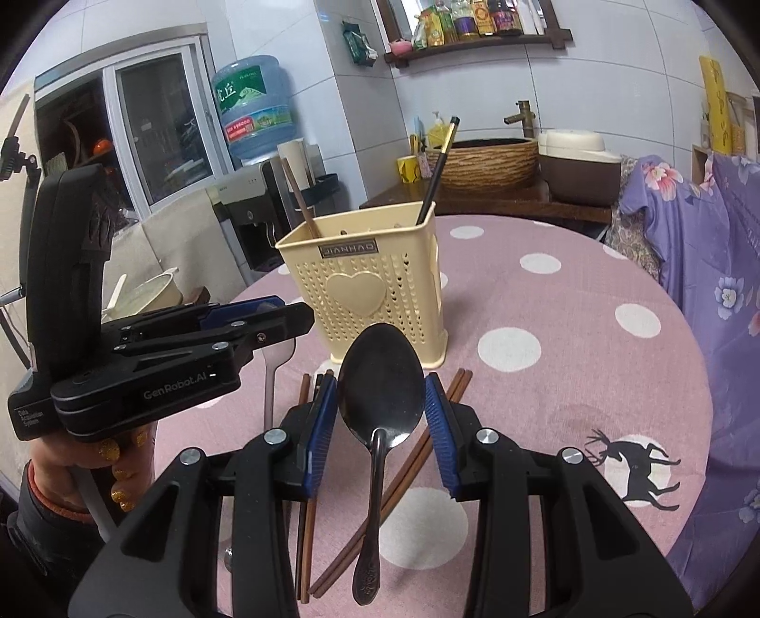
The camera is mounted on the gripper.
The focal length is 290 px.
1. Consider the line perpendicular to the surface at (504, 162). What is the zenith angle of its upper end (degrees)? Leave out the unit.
80
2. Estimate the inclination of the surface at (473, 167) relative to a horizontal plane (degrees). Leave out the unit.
80
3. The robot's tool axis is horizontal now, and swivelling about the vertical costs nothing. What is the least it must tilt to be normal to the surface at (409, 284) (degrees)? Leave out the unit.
5
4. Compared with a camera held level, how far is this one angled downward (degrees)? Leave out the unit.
33
